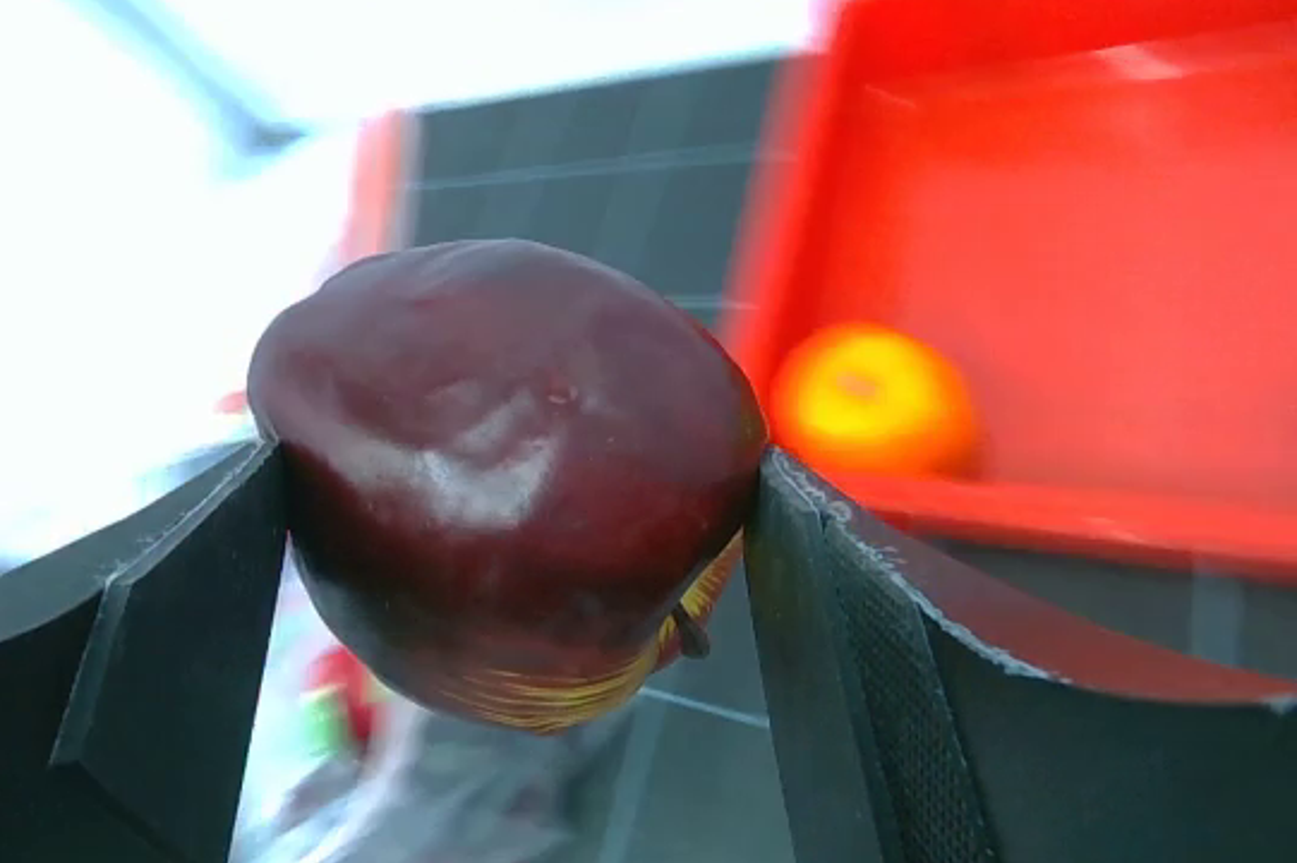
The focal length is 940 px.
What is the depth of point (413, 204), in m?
0.73
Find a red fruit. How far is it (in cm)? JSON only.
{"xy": [521, 439], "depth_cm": 12.3}
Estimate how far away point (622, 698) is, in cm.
14.4
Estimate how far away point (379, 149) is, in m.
0.78
